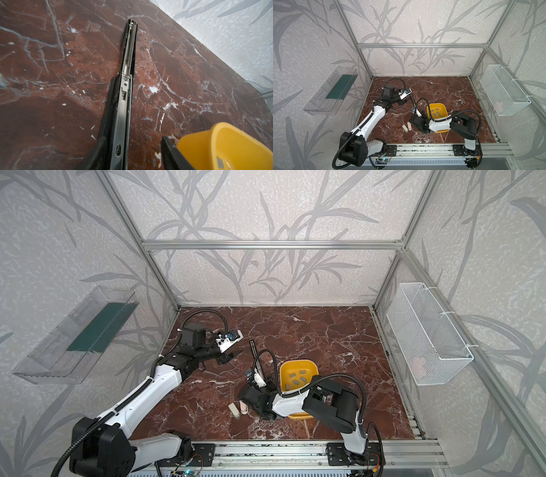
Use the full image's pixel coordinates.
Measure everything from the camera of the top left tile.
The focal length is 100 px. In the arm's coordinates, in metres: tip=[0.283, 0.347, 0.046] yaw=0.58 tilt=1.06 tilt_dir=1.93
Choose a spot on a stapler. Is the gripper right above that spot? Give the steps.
Stapler: at (124, 94)
Where the gripper would land: (128, 140)
Offset right in the image ≈ -0.007 m
Offset up in the image ≈ 0.049 m
Image right, in the arm's axes = (cos(yaw), sin(yaw)) = (cos(0.58), sin(0.58)) = (0.836, 0.548)
Image up, in the arm's axes = (-sin(yaw), cos(yaw)) = (-0.548, 0.836)
Move = offset right × image right + offset up × image up = -0.007 × (0.836, 0.548) + 0.049 × (-0.548, 0.836) = (-0.033, 0.037) m
New position = tip + move = (0.283, 0.347) + (-0.033, 0.037) = (0.250, 0.384) m
Length of the move = √((-0.033)² + 0.037²) = 0.050 m
Lined up (within 0.02 m)? 0.050 ≥ 0.02, so no
